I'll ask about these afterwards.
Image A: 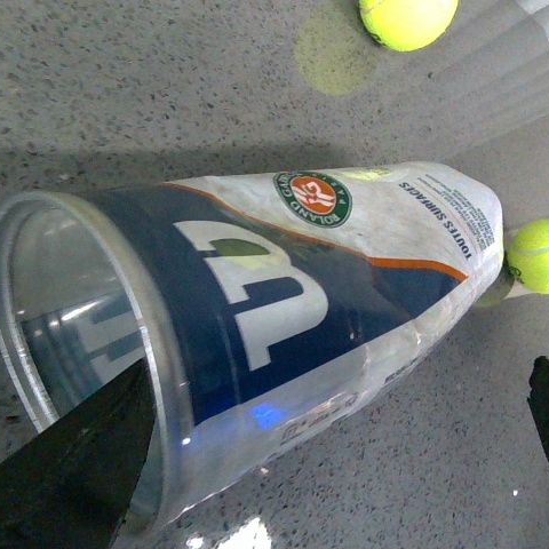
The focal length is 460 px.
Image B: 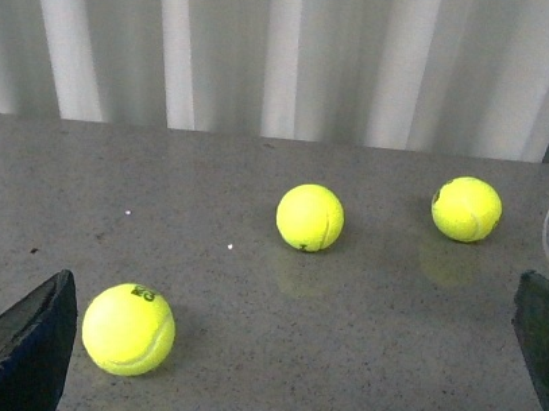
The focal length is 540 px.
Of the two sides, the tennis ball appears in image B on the left.
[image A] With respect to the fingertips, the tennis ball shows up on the right side of the frame.
